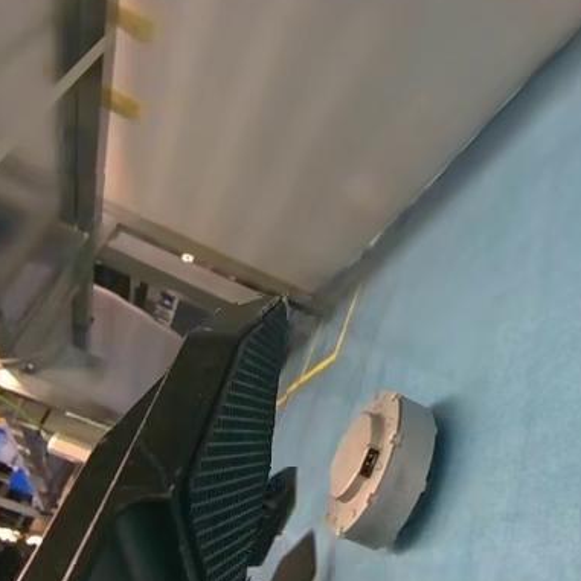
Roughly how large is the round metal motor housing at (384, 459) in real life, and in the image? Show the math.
Real size ≈ 8.9 cm
Edge pixels: (353, 539), (408, 399)
Size in pixels = √((408 - 353)² + (539 - 399)²) = 150 px
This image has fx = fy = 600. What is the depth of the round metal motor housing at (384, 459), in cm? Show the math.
Distance = focal length × real size / size in pixels = 600 × 8.9 / 150 = 35.6 cm
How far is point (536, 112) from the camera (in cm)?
50.3
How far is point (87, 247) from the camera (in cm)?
104.3
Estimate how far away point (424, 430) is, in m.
0.371
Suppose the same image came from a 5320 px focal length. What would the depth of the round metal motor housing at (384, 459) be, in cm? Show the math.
Distance = focal length × real size / size in pixels = 5320 × 8.9 / 150 = 315.7 cm
